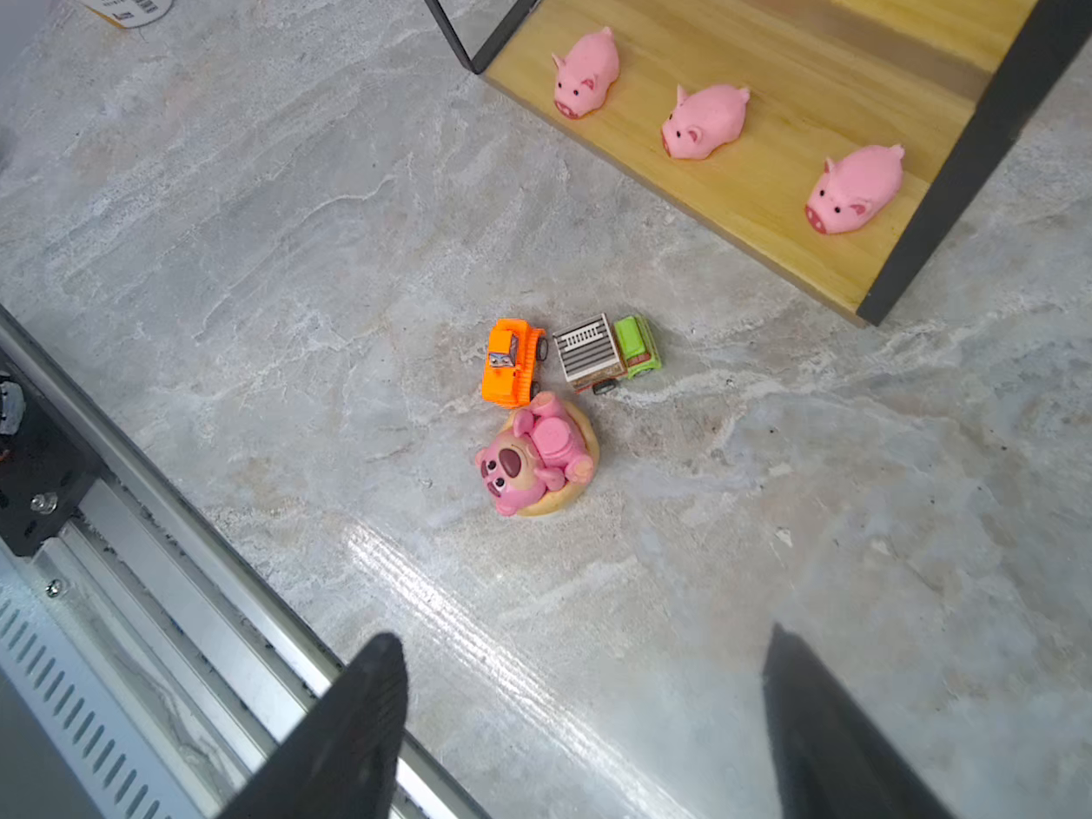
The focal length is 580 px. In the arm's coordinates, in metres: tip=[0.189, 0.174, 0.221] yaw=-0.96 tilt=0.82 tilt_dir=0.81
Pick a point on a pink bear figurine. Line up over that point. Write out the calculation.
Pink bear figurine: pixel (535, 457)
Spot straight below the gripper: (669, 582)
Offset right in the picture ≈ -0.061 m
Offset up in the picture ≈ 0.056 m
Picture right, in the arm's axes = (cos(yaw), sin(yaw)) = (cos(-0.96), sin(-0.96)) = (0.574, -0.819)
Picture up, in the arm's axes = (-sin(yaw), cos(yaw)) = (0.819, 0.574)
Move = offset right × picture right + offset up × picture up = -0.061 × (0.574, -0.819) + 0.056 × (0.819, 0.574) = (0.011, 0.082) m
New position = tip + move = (0.189, 0.174) + (0.011, 0.082) = (0.200, 0.256) m
Length of the move = √(0.011² + 0.082²) = 0.083 m
Lined up before the move (within 0.02 m)? 0.083 ≥ 0.02, so no
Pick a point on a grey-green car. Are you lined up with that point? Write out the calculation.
Grey-green car: pixel (607, 351)
Spot straight below the gripper: (669, 582)
Offset right in the picture ≈ -0.022 m
Offset up in the picture ≈ 0.102 m
Picture right, in the arm's axes = (cos(yaw), sin(yaw)) = (cos(-0.96), sin(-0.96)) = (0.574, -0.819)
Picture up, in the arm's axes = (-sin(yaw), cos(yaw)) = (0.819, 0.574)
Move = offset right × picture right + offset up × picture up = -0.022 × (0.574, -0.819) + 0.102 × (0.819, 0.574) = (0.071, 0.077) m
New position = tip + move = (0.189, 0.174) + (0.071, 0.077) = (0.260, 0.251) m
Length of the move = √(0.071² + 0.077²) = 0.105 m
Lined up (within 0.02 m)? 0.105 ≥ 0.02, so no
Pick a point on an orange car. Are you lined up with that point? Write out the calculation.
Orange car: pixel (512, 361)
Spot straight below the gripper: (669, 582)
Offset right in the picture ≈ -0.075 m
Offset up in the picture ≈ 0.104 m
Picture right, in the arm's axes = (cos(yaw), sin(yaw)) = (cos(-0.96), sin(-0.96)) = (0.574, -0.819)
Picture up, in the arm's axes = (-sin(yaw), cos(yaw)) = (0.819, 0.574)
Move = offset right × picture right + offset up × picture up = -0.075 × (0.574, -0.819) + 0.104 × (0.819, 0.574) = (0.042, 0.121) m
New position = tip + move = (0.189, 0.174) + (0.042, 0.121) = (0.231, 0.295) m
Length of the move = √(0.042² + 0.121²) = 0.128 m
Lined up (within 0.02 m)? 0.128 ≥ 0.02, so no
